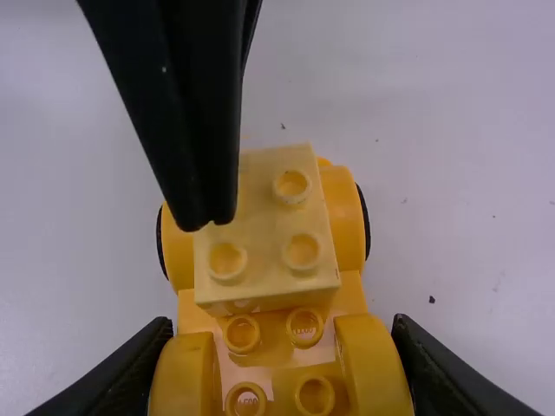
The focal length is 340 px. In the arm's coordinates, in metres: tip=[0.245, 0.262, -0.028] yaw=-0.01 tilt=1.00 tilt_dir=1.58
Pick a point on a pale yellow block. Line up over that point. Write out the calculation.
Pale yellow block: at (260, 248)
Going straight down, the gripper lands at: (281, 336)
Offset right in the image: about -0.003 m
Offset up in the image: about 0.014 m
Image right, in the arm's axes = (cos(yaw), sin(yaw)) = (cos(-0.01), sin(-0.01)) = (1.000, -0.010)
Image up, in the arm's axes = (-sin(yaw), cos(yaw)) = (0.010, 1.000)
Move = offset right * image right + offset up * image up = -0.003 * (1.000, -0.010) + 0.014 * (0.010, 1.000) = (-0.003, 0.014) m
Goal = tip + move = (0.245, 0.262) + (-0.003, 0.014) = (0.242, 0.276) m
Length of the move = sqrt((-0.003)^2 + 0.014^2) = 0.014 m
Lined up already (within 0.02 m)? 0.014 < 0.02, so yes
